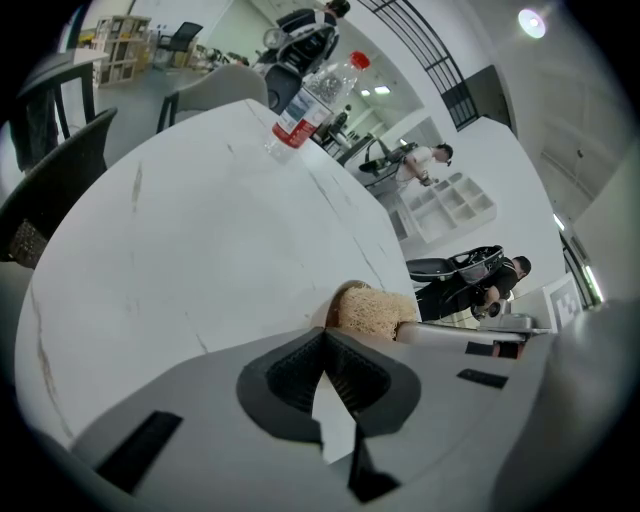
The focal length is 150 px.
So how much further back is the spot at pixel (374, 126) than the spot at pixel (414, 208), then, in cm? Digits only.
109.5
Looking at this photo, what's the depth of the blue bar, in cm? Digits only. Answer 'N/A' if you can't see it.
N/A
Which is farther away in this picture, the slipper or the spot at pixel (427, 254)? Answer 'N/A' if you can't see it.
N/A
